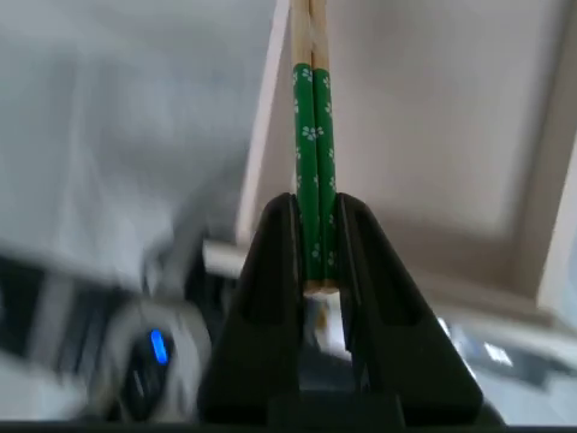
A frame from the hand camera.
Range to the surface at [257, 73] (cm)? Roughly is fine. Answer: 100 cm
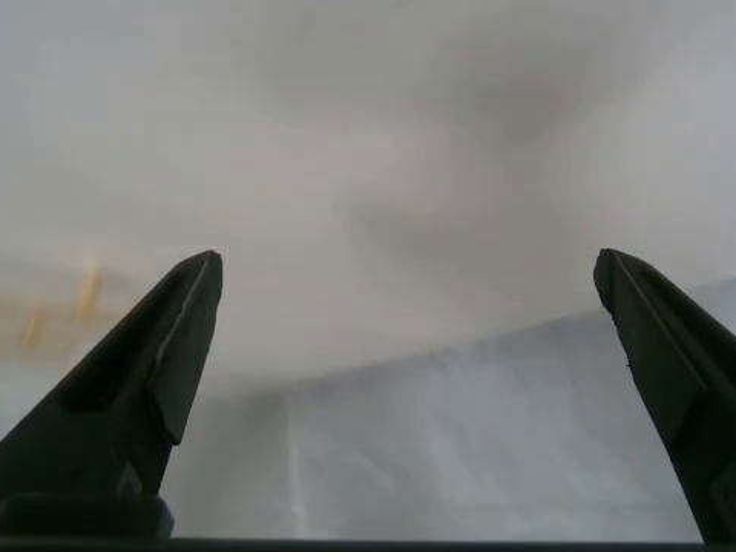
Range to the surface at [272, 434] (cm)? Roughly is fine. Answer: 93 cm
